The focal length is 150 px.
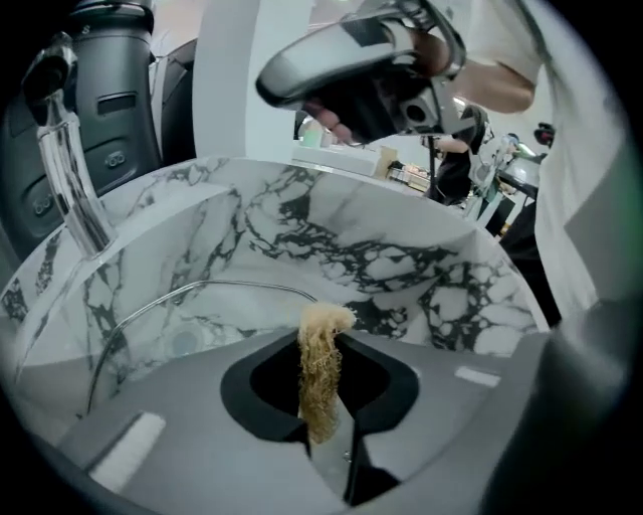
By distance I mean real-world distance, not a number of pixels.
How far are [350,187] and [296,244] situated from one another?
12.0 centimetres

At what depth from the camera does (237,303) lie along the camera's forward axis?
203mm

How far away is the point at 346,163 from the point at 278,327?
1.655ft

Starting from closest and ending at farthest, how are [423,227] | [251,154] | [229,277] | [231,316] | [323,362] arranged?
[323,362]
[423,227]
[231,316]
[229,277]
[251,154]

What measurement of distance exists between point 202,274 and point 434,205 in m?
0.313

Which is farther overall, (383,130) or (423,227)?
(423,227)

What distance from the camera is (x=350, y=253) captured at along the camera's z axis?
20.7cm

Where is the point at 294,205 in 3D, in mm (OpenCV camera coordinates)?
(-30, -66, 195)

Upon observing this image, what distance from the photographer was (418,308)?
0.194 metres

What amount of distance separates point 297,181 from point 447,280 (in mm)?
219

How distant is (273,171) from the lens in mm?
175

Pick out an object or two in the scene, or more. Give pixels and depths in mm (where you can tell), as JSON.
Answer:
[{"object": "glass pot lid", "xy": [192, 317]}, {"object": "marble sink", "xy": [402, 263], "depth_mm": 183}, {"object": "faucet", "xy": [73, 176]}]

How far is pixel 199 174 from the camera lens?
19.8cm

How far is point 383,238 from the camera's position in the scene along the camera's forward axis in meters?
0.175

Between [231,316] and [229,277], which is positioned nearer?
[231,316]

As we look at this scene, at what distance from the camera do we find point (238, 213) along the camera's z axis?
0.755 feet

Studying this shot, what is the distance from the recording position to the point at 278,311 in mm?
204

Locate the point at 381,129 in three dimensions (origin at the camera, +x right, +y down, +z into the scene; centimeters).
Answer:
(5.4, -10.7, 10.1)
